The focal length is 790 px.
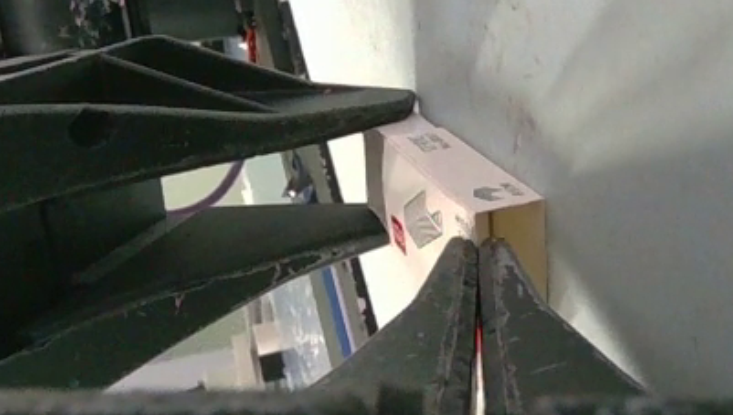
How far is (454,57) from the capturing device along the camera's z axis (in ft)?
0.58

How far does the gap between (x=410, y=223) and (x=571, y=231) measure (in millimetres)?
52

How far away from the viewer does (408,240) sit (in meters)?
0.18

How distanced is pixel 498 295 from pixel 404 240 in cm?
8.0

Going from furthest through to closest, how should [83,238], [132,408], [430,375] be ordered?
[83,238] > [430,375] > [132,408]

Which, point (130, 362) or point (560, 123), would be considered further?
point (130, 362)

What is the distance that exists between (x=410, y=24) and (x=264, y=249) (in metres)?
0.07

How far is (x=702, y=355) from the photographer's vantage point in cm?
10.2

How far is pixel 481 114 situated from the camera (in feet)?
0.55

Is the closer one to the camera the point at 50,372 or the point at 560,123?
the point at 560,123

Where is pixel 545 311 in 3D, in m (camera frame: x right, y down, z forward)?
(0.023, 0.013, 0.101)

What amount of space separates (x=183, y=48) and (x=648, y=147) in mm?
154

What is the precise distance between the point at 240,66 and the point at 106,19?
0.25 m

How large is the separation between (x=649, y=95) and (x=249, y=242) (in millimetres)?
131

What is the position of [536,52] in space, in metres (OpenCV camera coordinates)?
(0.030, -0.027, 0.135)

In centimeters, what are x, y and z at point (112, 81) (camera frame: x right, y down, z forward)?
(-6.2, -3.2, 20.4)

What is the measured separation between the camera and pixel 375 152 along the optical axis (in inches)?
8.20

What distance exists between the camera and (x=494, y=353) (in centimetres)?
9.0

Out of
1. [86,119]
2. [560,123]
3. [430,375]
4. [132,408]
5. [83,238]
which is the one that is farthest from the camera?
[83,238]

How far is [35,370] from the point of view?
0.17 m

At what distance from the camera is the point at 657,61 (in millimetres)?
99

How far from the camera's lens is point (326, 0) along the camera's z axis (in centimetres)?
31.6
